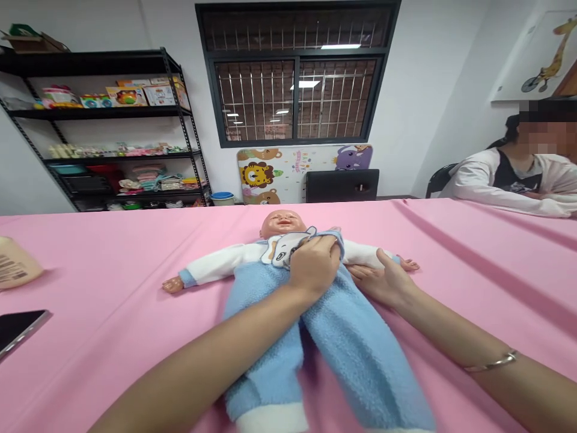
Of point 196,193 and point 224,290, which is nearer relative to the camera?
point 224,290

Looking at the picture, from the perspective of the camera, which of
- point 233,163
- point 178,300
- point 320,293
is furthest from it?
point 233,163

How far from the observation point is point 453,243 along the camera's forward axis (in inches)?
20.42

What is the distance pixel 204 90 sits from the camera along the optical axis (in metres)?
1.747

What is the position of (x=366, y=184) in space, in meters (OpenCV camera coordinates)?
(1.001, -0.558, 2.628)

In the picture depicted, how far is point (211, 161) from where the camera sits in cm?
210.1

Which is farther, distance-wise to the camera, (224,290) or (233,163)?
(233,163)

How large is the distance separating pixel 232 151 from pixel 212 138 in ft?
0.879

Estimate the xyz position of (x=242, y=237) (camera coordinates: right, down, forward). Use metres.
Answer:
(-0.129, 0.078, 0.525)

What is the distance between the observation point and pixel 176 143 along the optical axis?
1871 millimetres

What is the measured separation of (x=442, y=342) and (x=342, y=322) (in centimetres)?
11.4

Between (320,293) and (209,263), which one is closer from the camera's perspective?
(320,293)

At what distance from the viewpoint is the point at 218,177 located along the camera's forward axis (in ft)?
7.192

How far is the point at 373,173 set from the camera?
2.520 metres

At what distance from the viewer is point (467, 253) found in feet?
1.572

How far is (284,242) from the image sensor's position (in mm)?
342

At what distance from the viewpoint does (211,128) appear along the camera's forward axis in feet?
6.264

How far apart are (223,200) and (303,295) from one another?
206.8cm

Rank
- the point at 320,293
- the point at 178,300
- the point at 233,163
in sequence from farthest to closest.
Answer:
the point at 233,163 → the point at 178,300 → the point at 320,293

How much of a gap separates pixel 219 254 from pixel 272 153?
2017 mm

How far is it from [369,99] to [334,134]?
1.666 feet

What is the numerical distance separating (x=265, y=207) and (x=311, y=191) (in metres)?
1.768

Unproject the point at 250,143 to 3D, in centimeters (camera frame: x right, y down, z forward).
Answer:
(-42.8, -109.1, 211.2)
